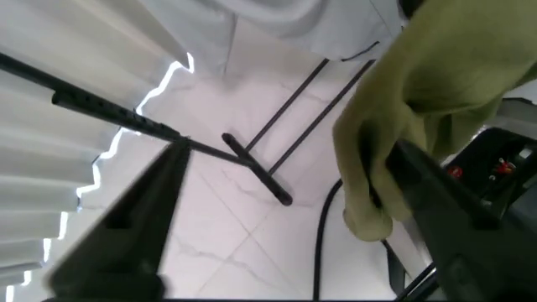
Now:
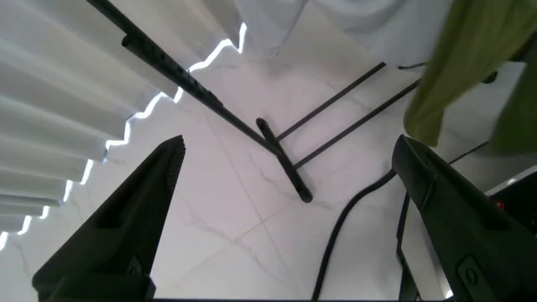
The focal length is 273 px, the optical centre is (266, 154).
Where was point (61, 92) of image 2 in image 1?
[15, 152]
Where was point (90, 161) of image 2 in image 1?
[64, 213]
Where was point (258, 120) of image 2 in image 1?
[224, 135]
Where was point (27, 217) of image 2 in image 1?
[9, 288]
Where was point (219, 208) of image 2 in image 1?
[205, 231]
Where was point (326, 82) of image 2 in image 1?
[281, 84]
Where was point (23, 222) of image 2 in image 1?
[5, 294]
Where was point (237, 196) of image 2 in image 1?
[220, 215]
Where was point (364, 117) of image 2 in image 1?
[324, 110]
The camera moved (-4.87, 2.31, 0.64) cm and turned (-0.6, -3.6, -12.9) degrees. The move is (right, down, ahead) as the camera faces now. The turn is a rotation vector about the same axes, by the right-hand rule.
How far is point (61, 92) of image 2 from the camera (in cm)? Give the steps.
In image 1: (15, 152)
Lens distortion: too large to triangulate
Estimated depth ~ 120.6 cm
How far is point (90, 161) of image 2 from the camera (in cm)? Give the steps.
In image 1: (64, 213)
Lens distortion: small
Without the rotation = (64, 213) rotated by (0.6, 3.6, 12.9) degrees = (82, 165)
Disparity in x = 82 - 90 = -8 px, too small to triangulate
Estimated depth ~ 152.1 cm
